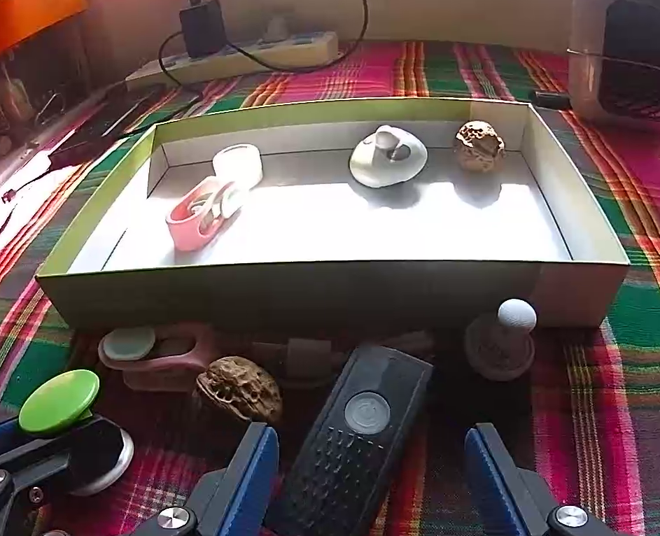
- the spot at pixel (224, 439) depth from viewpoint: 0.122 m.
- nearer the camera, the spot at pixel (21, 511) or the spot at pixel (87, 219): The spot at pixel (21, 511).
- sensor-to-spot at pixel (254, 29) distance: 0.520 m.
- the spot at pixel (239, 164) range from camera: 0.239 m.
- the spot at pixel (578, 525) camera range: 0.061 m.
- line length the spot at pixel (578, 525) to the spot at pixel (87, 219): 0.233 m.
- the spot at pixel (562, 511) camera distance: 0.066 m.
